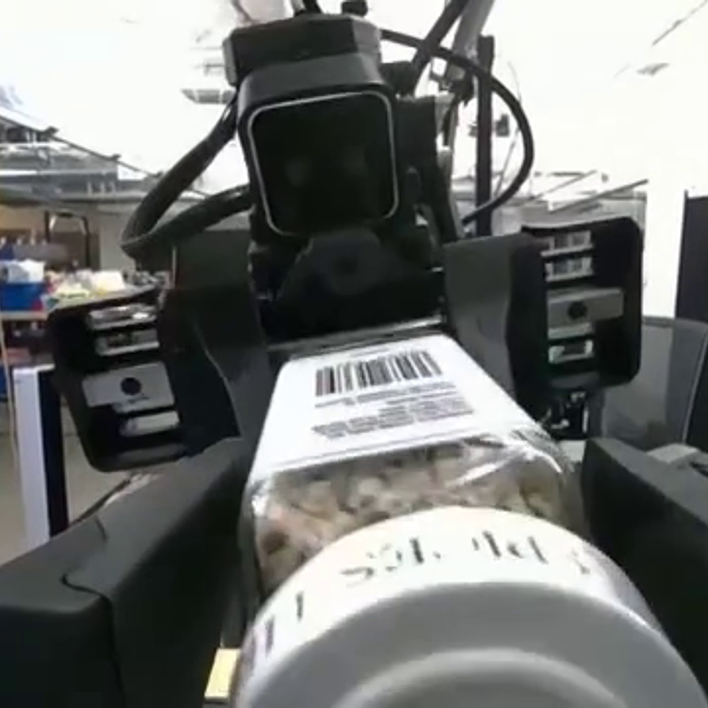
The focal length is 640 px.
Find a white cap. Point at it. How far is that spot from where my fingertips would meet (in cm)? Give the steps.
Where the fingertips would meet: at (425, 470), depth ≈ 11.0 cm
White cap: at (461, 608), depth ≈ 5.4 cm
Ahead = object depth − fingertip depth = 5.4 − 11.0 = -5.6 cm
Right of the fingertips ≈ -0.2 cm
Down from the fingertips ≈ 0.2 cm
Total distance = √(ahead² + right² + down²) = √((-5.6)² + (-0.2)² + 0.2²) = 5.6 cm
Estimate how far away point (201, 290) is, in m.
0.17
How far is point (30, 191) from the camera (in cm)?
490.6
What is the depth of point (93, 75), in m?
4.74
